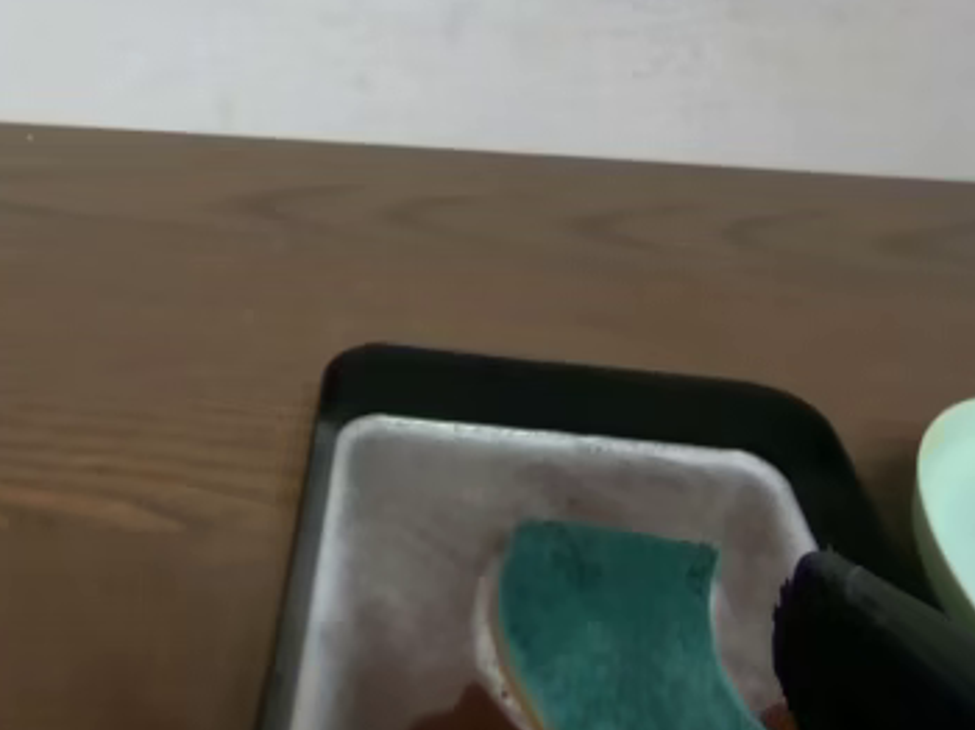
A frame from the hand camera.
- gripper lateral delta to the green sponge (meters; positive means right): +0.073
